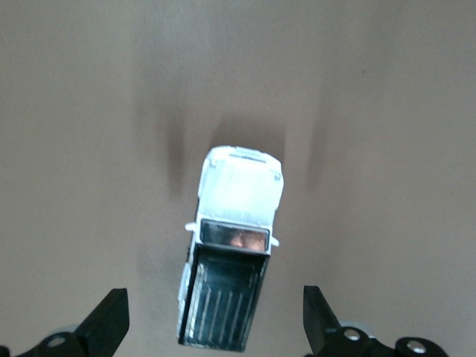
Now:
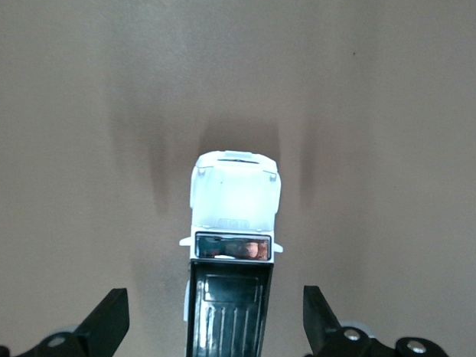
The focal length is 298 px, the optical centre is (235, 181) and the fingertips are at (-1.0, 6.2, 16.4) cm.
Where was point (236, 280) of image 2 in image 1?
[234, 266]
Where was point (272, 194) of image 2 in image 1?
[274, 191]
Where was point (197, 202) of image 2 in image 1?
[205, 192]
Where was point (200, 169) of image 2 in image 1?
[212, 162]
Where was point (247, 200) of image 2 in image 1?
[252, 194]
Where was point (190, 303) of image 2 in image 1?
[190, 283]
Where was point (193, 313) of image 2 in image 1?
[191, 292]
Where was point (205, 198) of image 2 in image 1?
[213, 189]
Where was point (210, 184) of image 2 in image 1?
[219, 176]
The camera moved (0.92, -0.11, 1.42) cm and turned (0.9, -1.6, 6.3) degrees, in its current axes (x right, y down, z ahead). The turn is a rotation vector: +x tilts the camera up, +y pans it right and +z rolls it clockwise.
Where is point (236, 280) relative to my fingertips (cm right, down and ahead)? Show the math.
In image 1: (234, 266)
Lens distortion: small
With the camera's turn undone = (234, 266) rotated by (-0.9, 1.6, -6.3) degrees = (252, 270)
Disparity in x = 252 − 236 = 16 px
Pixels from centre = 252 − 235 = 17 px
Depth = (focal length × move right − pixels from centre × move ahead) ÷ disparity = (298 × 0.92 − 17 × 1.42) ÷ 16 = (274.16 − 24.14) ÷ 16 = 250.02 ÷ 16 = 15.6 cm
Right of the camera = (x − centre x) × depth ÷ focal length = (236 − 235) × 15.6 ÷ 298 = 0.1 cm
Down from the camera = (y − centre y) × depth ÷ focal length = (280 − 181) × 15.6 ÷ 298 = 5.2 cm
From the fingertips = (right, down, depth) − fingertips = (0.1, 5.2, 15.6) − (-1.0, 6.2, 16.4) = (1.1, -1.0, -0.8) cm
Between the fingers? maybe
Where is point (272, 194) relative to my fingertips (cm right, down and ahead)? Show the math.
In image 1: (274, 191)
Lens distortion: small
With the camera's turn undone = (274, 191) rotated by (-0.9, 1.6, -6.3) degrees = (284, 191)
Disparity in x = 284 − 272 = 12 px
Pixels from centre = 284 − 235 = 49 px
Depth = (focal length × move right − pixels from centre × move ahead) ÷ disparity = (298 × 0.92 − 49 × 1.42) ÷ 12 = (274.16 − 69.58) ÷ 12 = 204.58 ÷ 12 = 17.0 cm
Right of the camera = (x − centre x) × depth ÷ focal length = (272 − 235) × 17.0 ÷ 298 = 2.1 cm
Down from the camera = (y − centre y) × depth ÷ focal length = (194 − 181) × 17.0 ÷ 298 = 0.7 cm
From the fingertips = (right, down, depth) − fingertips = (2.1, 0.7, 17.0) − (-1.0, 6.2, 16.4) = (3.1, -5.5, 0.6) cm
Between the fingers? no
